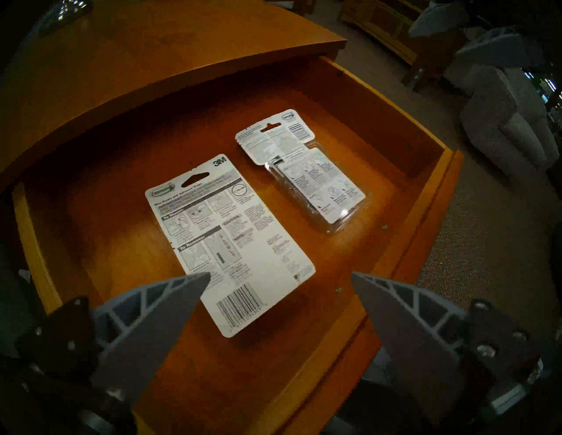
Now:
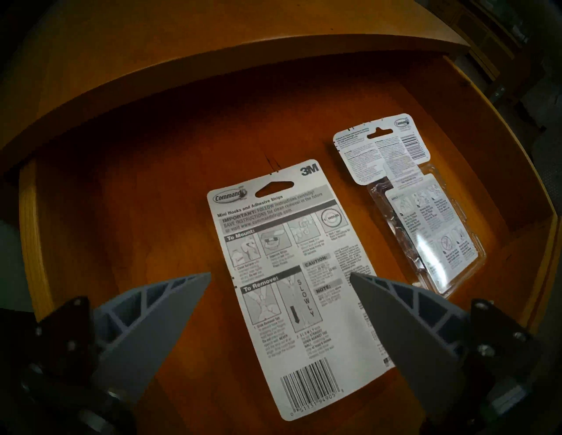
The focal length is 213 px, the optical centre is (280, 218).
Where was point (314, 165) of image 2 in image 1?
[222, 158]
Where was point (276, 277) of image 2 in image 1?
[203, 236]
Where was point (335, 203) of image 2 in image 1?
[241, 179]
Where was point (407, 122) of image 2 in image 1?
[292, 115]
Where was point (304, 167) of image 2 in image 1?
[215, 160]
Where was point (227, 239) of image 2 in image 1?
[164, 219]
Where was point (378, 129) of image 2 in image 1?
[268, 124]
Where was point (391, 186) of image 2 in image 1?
[282, 161]
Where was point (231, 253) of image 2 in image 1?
[167, 227]
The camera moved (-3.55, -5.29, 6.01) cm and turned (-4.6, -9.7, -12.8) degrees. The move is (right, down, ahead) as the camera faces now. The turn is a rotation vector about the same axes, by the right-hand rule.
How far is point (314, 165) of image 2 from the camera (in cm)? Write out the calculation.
Same point in image 1: (222, 158)
Lens distortion: small
Without the rotation = (222, 158) rotated by (4.6, 9.7, 12.8) degrees = (275, 133)
Parallax in x = 275 − 314 = -39 px
Pixels from centre = 275 − 280 = -5 px
Depth = (focal length × move right − pixels from centre × move ahead) ÷ parallax = (213 × (-3.55) − (-5) × 6.01) ÷ (-39) = (-756.15 − (-30.05)) ÷ (-39) = -726.1 ÷ (-39) = 18.6 cm
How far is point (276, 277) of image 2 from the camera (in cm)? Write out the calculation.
Same point in image 1: (203, 236)
Lens distortion: small
Without the rotation = (203, 236) rotated by (4.6, 9.7, 12.8) degrees = (241, 206)
Parallax in y = 206 − 277 = -71 px
Pixels from centre = 206 − 218 = -12 px
Depth = (focal length × move down − pixels from centre × move ahead) ÷ parallax = (213 × (-5.29) − (-12) × 6.01) ÷ (-71) = (-1126.77 − (-72.12)) ÷ (-71) = -1054.65 ÷ (-71) = 14.9 cm
